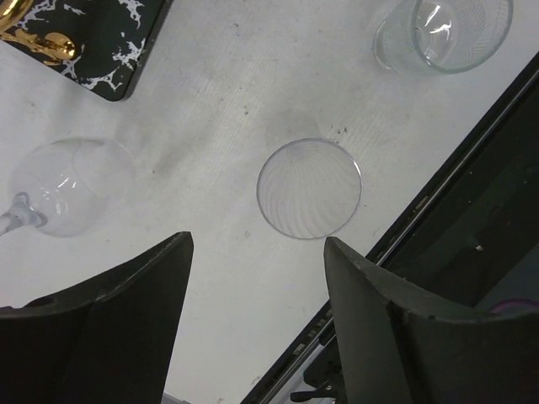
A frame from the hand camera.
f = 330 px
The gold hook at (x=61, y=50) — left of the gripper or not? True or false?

true

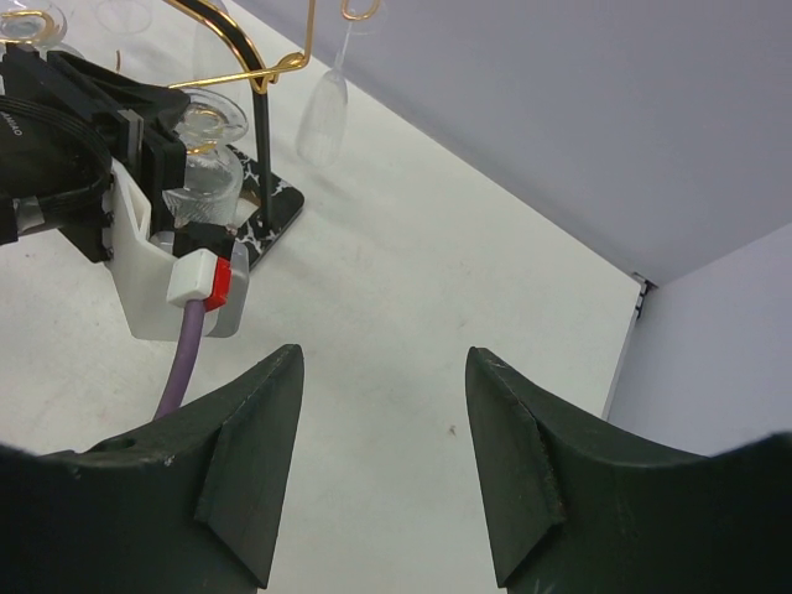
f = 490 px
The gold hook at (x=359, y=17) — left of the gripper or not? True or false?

true

